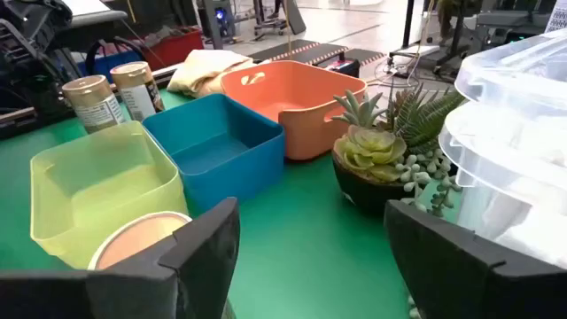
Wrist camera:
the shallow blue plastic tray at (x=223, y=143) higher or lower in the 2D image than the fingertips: higher
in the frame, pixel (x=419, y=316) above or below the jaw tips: below
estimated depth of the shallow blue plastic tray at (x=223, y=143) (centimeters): 45
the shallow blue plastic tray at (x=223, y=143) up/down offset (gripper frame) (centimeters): down 8
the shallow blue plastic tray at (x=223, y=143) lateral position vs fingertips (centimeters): left 11
